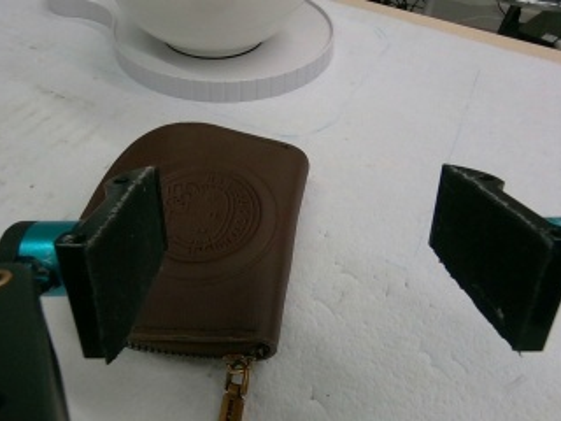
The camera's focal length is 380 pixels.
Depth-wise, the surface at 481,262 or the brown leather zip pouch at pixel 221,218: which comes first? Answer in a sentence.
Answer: Comparing the surface at 481,262 with the brown leather zip pouch at pixel 221,218, the nearer to the camera is the surface at 481,262.
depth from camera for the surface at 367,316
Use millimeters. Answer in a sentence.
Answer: Along the camera's viewing axis, the surface at 367,316 is 156 millimeters out.
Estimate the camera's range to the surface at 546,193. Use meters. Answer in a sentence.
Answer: The distance from the camera to the surface at 546,193 is 0.208 meters.
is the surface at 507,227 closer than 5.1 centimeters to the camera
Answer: no
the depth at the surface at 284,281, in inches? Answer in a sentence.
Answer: From the viewpoint of this photo, the surface at 284,281 is 5.4 inches away.
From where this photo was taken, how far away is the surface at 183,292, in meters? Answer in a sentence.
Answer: The camera is separated from the surface at 183,292 by 0.129 meters.
